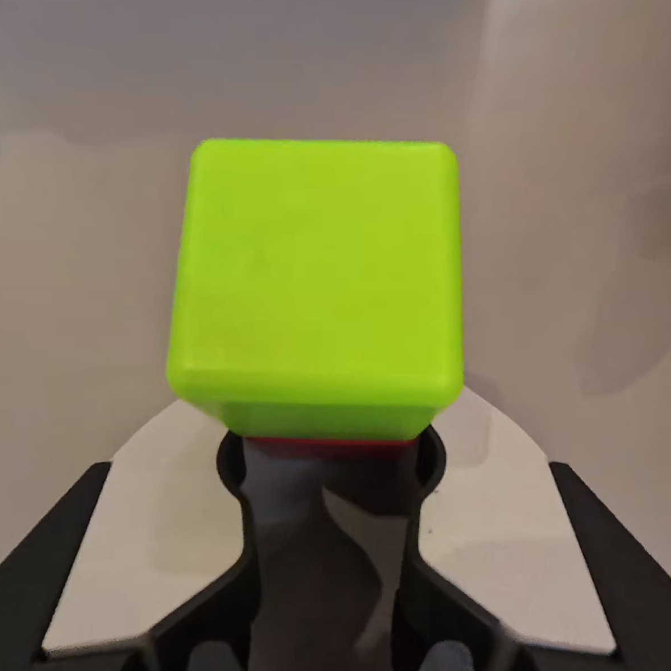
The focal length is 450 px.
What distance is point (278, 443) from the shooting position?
4.11 inches

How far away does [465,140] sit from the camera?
0.589ft

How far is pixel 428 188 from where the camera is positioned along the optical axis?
7.2 centimetres

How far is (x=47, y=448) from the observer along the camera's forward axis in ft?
0.47

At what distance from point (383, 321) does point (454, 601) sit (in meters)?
0.04

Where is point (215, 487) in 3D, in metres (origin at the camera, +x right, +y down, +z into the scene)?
(-0.022, 0.029, 0.081)

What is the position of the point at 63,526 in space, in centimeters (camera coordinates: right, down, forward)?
(-4.6, 3.3, 7.3)

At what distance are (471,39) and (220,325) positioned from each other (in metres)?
0.18

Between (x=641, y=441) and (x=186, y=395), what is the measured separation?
0.14 metres

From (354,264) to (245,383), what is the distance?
0.90 inches

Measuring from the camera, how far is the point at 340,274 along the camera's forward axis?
6.7 centimetres

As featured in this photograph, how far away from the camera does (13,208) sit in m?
0.17

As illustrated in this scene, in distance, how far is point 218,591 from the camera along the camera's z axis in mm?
62

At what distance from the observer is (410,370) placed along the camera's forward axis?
62 millimetres

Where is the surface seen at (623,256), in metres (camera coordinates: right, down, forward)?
(0.097, -0.025, 0.160)

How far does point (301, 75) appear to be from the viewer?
0.19m
